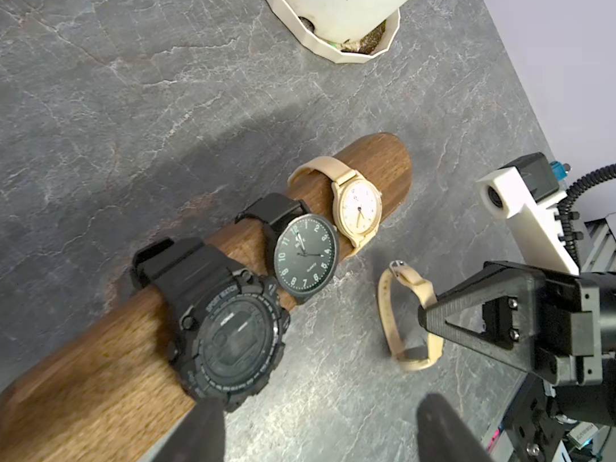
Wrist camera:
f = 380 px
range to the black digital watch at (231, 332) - 162 millimetres
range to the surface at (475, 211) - 435 millimetres
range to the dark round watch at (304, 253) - 195 millimetres
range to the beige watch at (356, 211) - 217 millimetres
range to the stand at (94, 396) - 146 millimetres
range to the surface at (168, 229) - 253 millimetres
